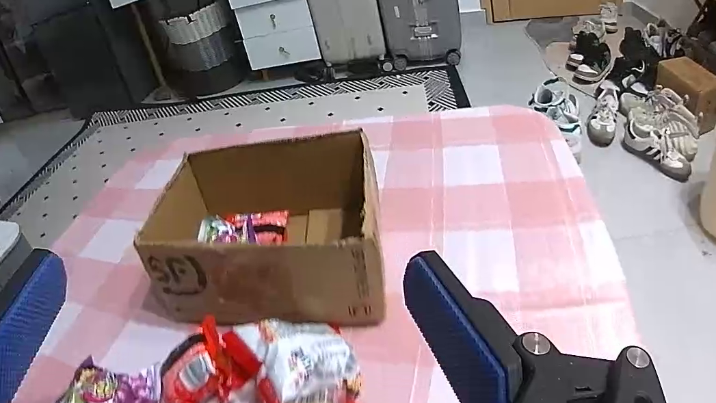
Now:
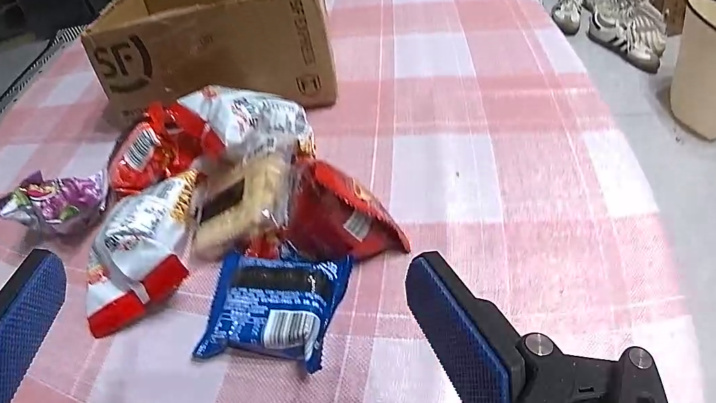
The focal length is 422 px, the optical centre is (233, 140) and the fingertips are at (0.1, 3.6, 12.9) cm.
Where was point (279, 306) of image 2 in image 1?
out of view
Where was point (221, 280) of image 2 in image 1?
out of view
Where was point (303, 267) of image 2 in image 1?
out of view
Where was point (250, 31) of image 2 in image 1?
[308, 268]
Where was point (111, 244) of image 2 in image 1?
out of view
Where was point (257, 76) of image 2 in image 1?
[311, 303]
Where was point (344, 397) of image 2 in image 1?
out of view
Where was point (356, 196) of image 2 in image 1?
out of view
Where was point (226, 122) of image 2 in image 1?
[282, 377]
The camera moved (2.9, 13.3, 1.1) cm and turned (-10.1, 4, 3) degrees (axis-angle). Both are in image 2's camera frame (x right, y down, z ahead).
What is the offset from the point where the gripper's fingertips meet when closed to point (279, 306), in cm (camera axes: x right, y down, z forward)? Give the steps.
Match in image 1: out of view, so can't triangulate
Estimated depth ≈ 21.8 cm
Right of the camera ≈ 2.5 cm
Down from the camera ≈ 9.1 cm
From the fingertips = (right, down, depth) - fingertips = (2.5, 9.1, 21.8) - (0.1, 3.6, 12.9) = (2.4, 5.5, 8.9) cm
Would closing now pinch that exact spot? no
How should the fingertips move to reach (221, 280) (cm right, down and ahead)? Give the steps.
Match in image 1: out of view, so can't triangulate
Estimated depth ≈ 26.1 cm
Right of the camera ≈ -0.8 cm
Down from the camera ≈ 9.1 cm
From the fingertips = (right, down, depth) - fingertips = (-0.8, 9.1, 26.1) - (0.1, 3.6, 12.9) = (-0.9, 5.5, 13.2) cm
Would closing now pinch that exact spot? no
